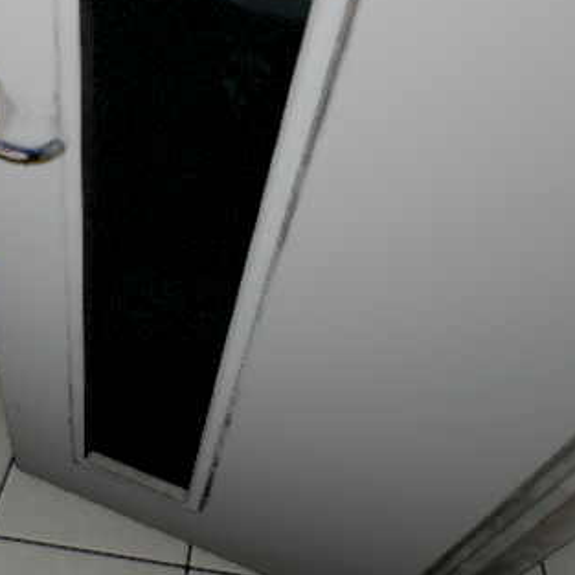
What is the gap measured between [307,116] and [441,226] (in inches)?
7.9

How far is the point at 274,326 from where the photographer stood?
2.92 ft

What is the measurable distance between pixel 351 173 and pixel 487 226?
0.55 ft

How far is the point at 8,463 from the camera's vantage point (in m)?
1.43

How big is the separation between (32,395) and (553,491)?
102 centimetres

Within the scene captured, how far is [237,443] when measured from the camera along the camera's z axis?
108 cm

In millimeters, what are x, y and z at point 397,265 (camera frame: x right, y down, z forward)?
(137, -20, 777)

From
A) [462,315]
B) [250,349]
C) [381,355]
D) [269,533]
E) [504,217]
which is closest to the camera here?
[504,217]

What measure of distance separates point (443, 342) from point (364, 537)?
0.54 metres

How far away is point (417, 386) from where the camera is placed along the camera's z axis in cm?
88

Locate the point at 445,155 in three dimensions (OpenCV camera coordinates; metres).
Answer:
(0.17, -0.13, 0.69)

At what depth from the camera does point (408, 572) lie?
1168mm

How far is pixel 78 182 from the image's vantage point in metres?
0.83

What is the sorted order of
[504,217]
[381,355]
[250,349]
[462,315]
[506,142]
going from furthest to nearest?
[250,349]
[381,355]
[462,315]
[504,217]
[506,142]

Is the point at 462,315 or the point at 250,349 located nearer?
the point at 462,315

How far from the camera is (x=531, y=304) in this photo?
76 centimetres

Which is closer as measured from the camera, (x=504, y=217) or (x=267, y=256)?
(x=504, y=217)

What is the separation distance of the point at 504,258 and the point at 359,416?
1.15 ft

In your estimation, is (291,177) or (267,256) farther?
(267,256)

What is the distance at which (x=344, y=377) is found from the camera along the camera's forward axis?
0.91 metres

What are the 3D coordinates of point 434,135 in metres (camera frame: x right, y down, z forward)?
(0.15, -0.15, 0.68)

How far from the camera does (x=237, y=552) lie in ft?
4.36

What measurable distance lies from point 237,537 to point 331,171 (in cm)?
92
